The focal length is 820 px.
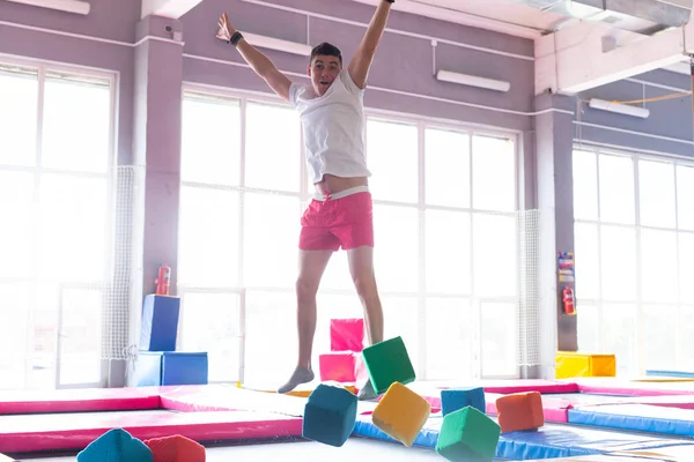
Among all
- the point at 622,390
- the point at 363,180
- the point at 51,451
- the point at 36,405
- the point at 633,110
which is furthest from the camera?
the point at 633,110

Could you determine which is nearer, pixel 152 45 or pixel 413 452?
pixel 413 452

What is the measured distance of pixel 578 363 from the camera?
34.1 ft

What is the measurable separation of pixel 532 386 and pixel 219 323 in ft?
12.7

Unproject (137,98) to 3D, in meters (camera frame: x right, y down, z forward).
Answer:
(-2.32, -1.46, 9.02)

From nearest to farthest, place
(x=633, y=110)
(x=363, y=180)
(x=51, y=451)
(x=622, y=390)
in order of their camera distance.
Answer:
(x=363, y=180)
(x=51, y=451)
(x=622, y=390)
(x=633, y=110)

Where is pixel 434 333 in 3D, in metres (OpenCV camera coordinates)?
(1.21, 1.42, 11.30)

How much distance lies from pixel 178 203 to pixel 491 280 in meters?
5.03

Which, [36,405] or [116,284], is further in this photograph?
[116,284]

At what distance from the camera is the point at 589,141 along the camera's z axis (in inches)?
495

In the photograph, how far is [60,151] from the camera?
8.96 m

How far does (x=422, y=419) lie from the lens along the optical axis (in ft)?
9.32

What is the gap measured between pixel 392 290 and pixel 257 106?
9.87ft

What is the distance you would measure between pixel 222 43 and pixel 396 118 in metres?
2.68

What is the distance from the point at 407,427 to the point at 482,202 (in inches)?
370

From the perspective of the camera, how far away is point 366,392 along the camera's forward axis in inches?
125

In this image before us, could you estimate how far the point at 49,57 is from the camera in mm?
8750

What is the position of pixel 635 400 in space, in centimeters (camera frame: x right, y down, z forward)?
(201, 118, 568)

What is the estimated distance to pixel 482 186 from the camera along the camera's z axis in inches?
473

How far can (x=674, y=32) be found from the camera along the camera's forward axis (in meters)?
10.1

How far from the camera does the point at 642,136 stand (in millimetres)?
13195

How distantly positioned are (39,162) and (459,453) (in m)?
7.26

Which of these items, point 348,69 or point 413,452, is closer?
point 348,69
